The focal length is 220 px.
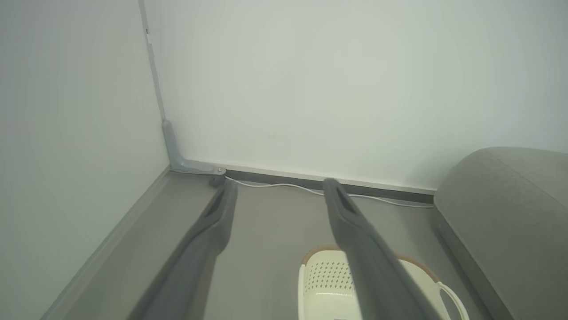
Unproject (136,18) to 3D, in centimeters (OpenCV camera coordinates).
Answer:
(-39.2, -39.3, 54.0)

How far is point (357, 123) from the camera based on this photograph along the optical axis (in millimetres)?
736

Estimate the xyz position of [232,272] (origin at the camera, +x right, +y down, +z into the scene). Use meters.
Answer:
(-0.143, 0.279, 0.575)

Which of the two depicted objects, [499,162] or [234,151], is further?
[234,151]

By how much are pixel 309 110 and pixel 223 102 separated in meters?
0.291

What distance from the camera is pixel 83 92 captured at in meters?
0.428

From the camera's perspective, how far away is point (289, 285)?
0.560 meters

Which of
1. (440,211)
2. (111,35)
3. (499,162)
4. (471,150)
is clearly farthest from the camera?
(471,150)

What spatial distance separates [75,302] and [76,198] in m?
0.253

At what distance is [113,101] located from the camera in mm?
512

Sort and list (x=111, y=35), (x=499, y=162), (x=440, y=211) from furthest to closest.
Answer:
1. (x=440, y=211)
2. (x=499, y=162)
3. (x=111, y=35)

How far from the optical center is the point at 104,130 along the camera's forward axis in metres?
0.499

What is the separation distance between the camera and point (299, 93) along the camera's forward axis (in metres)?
0.691

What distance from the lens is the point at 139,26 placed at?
55.5cm

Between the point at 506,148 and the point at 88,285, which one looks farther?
the point at 506,148

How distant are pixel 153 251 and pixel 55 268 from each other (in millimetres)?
216

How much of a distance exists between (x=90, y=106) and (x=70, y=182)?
167 millimetres

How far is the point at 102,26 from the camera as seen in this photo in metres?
0.445

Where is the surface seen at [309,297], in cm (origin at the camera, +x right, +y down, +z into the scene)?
(5.9, 31.9, 52.8)

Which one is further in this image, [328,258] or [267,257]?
[267,257]

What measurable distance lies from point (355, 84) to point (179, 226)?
2.341 feet

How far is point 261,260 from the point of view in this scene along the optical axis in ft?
2.012

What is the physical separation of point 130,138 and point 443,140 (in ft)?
3.296
